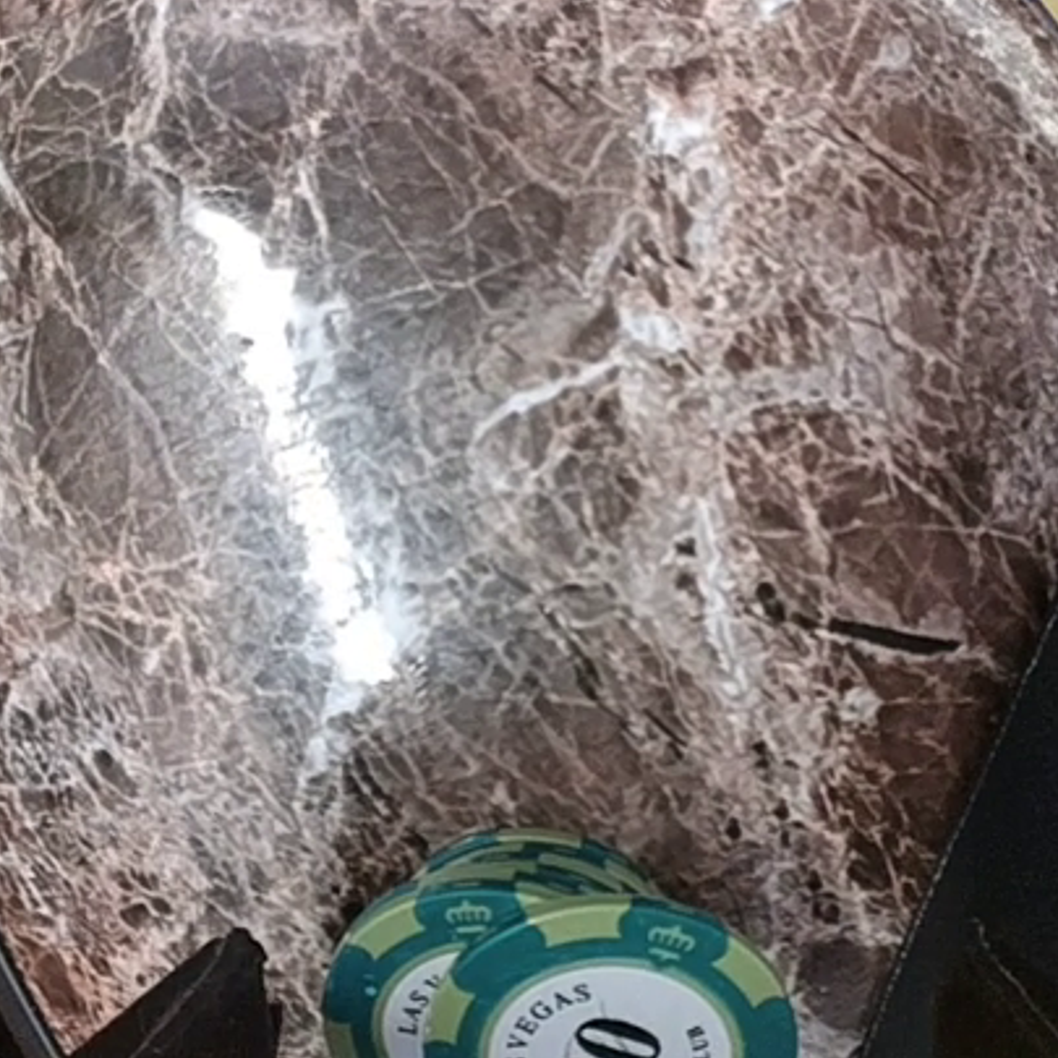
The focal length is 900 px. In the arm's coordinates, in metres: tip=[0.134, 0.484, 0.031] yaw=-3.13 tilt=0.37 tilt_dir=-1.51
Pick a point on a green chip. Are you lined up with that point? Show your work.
Green chip: at (615, 1030)
Where the gripper would land: (603, 996)
Offset right in the image: about 0.001 m
Offset up in the image: about 0.004 m
Image right, in the arm's axes = (cos(yaw), sin(yaw)) = (cos(-3.13), sin(-3.13)) = (-1.000, -0.012)
Image up, in the arm's axes = (-sin(yaw), cos(yaw)) = (0.012, -1.000)
Move = offset right * image right + offset up * image up = 0.001 * (-1.000, -0.012) + 0.004 * (0.012, -1.000) = (-0.001, -0.004) m
Goal = tip + move = (0.134, 0.484) + (-0.001, -0.004) = (0.133, 0.480) m
Distance to move = sqrt((-0.001)^2 + (-0.004)^2) = 0.004 m
Lined up (within 0.02 m)? 0.004 < 0.02, so yes
